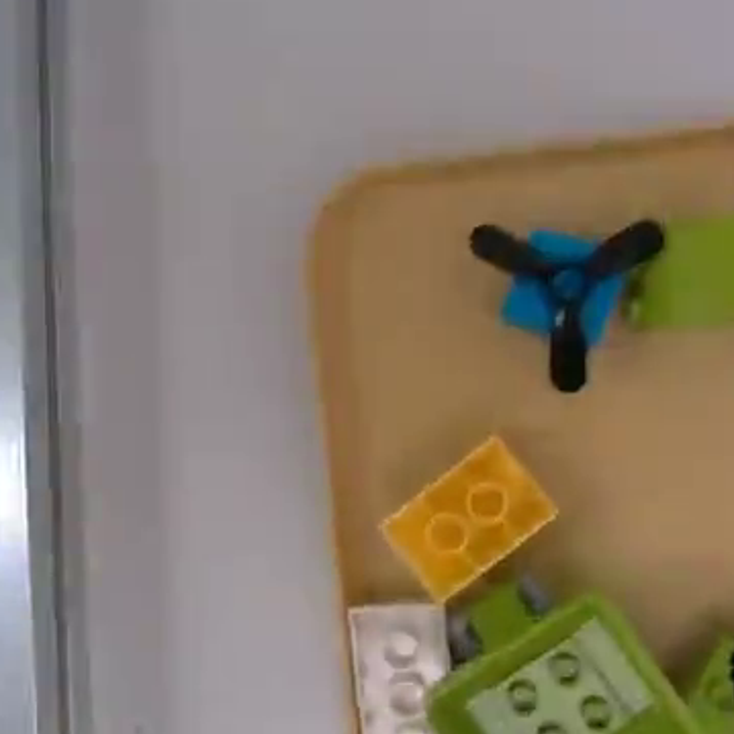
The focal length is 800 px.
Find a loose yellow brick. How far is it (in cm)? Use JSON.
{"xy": [473, 518], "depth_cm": 26.6}
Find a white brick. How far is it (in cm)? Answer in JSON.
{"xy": [403, 696], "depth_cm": 27.0}
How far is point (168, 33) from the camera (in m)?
0.312
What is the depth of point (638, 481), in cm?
28.1
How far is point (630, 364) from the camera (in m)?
0.284
